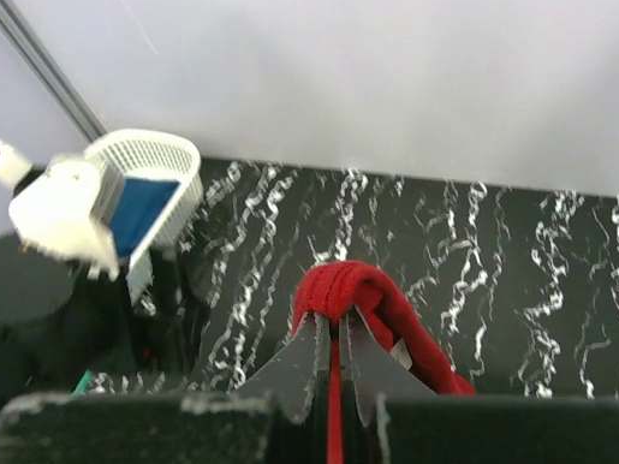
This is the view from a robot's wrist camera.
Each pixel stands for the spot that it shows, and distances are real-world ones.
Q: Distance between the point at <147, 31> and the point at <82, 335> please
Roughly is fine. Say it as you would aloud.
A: fifty-nine centimetres
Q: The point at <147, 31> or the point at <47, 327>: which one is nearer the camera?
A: the point at <47, 327>
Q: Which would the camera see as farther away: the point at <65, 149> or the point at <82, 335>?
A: the point at <65, 149>
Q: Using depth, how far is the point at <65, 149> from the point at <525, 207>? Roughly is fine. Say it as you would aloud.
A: eighty-four centimetres
